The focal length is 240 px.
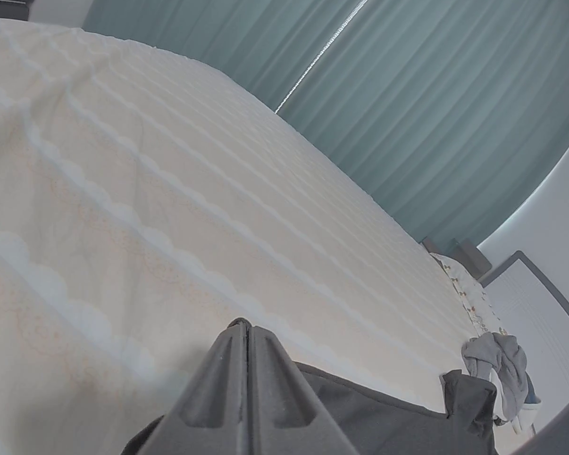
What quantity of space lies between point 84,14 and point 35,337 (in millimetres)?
2372

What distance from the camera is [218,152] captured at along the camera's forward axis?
331 mm

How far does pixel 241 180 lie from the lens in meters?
0.32

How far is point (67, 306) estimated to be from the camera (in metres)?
0.09

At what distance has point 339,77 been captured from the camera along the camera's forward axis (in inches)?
47.70

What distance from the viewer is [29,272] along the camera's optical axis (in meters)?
0.08

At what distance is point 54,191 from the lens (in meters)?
0.12

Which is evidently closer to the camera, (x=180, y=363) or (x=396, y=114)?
(x=180, y=363)

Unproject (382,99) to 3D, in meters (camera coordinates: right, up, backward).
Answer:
(0.571, 0.698, -1.244)

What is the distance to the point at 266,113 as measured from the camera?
90.0cm

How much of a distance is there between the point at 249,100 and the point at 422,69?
102.1 cm

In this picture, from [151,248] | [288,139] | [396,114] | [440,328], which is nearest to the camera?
[151,248]

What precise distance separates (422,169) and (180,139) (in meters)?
1.52

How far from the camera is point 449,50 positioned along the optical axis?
103.8 cm

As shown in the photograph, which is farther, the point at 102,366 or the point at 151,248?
the point at 151,248

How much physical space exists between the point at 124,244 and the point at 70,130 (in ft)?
0.43

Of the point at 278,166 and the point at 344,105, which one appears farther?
the point at 344,105

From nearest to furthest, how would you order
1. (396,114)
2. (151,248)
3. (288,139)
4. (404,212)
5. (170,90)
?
1. (151,248)
2. (170,90)
3. (288,139)
4. (396,114)
5. (404,212)

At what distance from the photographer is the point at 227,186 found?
285 mm

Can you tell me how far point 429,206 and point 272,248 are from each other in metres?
1.61

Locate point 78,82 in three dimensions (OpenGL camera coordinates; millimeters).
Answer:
(-241, 173, -198)

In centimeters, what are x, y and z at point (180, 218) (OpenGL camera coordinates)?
(-8.6, 0.7, -19.3)

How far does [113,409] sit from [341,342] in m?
0.20
